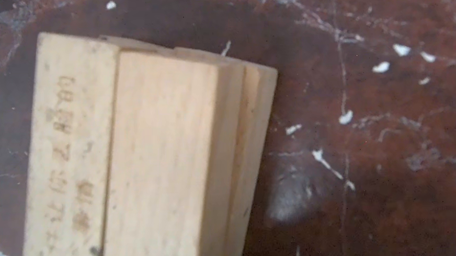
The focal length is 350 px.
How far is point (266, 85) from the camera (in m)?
0.090
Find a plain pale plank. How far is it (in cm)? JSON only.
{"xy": [176, 96], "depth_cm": 7.5}
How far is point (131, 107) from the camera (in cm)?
7.8
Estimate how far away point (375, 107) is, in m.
0.090
